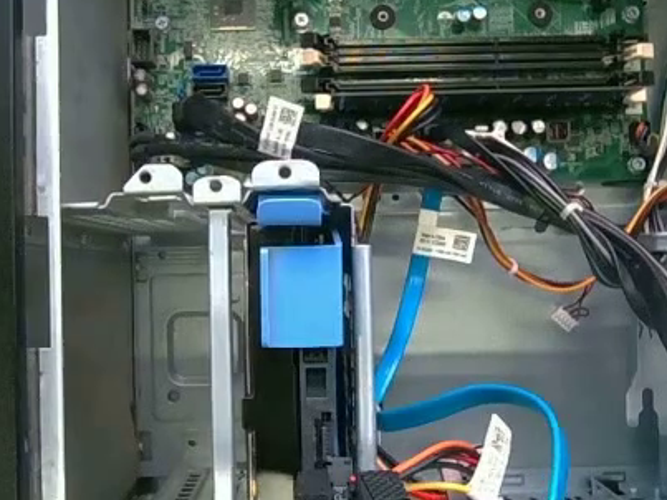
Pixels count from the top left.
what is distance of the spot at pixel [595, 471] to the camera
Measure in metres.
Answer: 0.327
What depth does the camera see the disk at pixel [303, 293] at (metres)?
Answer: 0.169
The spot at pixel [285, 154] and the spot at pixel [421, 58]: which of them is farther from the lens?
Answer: spot at pixel [421, 58]
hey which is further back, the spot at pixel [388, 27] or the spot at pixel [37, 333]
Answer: spot at pixel [388, 27]
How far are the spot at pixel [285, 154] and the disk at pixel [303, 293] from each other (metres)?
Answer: 0.086
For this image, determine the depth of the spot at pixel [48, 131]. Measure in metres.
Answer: 0.157
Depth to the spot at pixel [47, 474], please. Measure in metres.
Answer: 0.155
